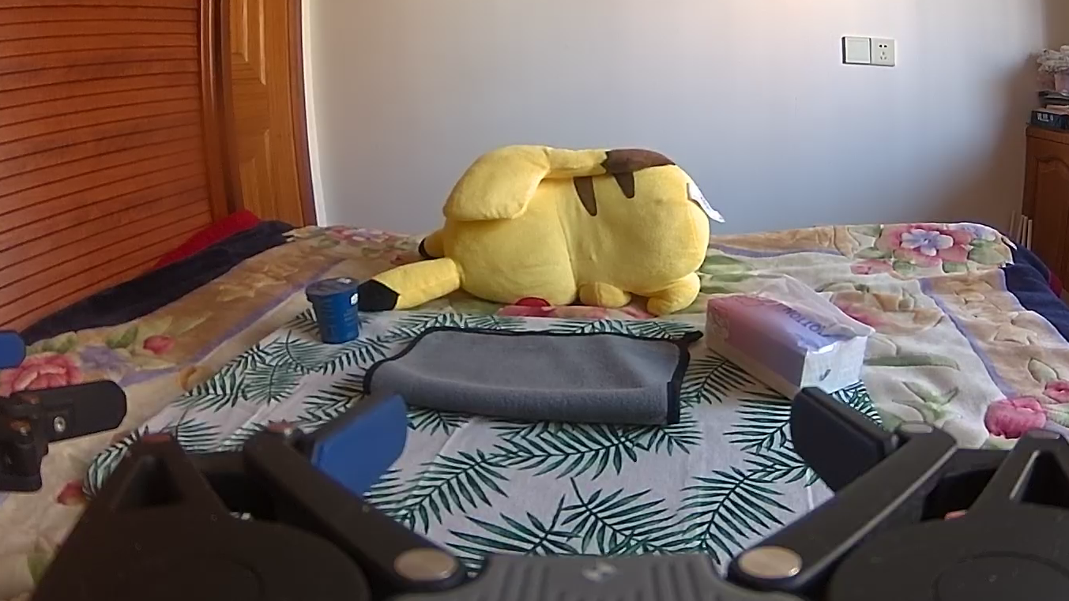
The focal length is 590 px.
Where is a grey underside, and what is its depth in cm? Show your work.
Location: (539, 377)
Endpoints: (374, 368), (669, 381)
Apparent size = sqrt((669 - 374)**2 + (381 - 368)**2) = 295 px
Actual size ~ 27.8 cm
Distance = focal length * actual size / apparent size = 590 * 27.8 / 295 = 55.6 cm
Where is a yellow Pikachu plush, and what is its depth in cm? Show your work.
Location: (551, 224)
Endpoints: (539, 298), (541, 146)
Apparent size = sqrt((541 - 539)**2 + (298 - 146)**2) = 152 px
Actual size ~ 21.7 cm
Distance = focal length * actual size / apparent size = 590 * 21.7 / 152 = 84.2 cm
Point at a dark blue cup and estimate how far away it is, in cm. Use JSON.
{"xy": [332, 298], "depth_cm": 62.9}
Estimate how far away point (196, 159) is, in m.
0.898
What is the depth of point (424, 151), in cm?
191.9
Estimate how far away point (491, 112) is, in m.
1.839
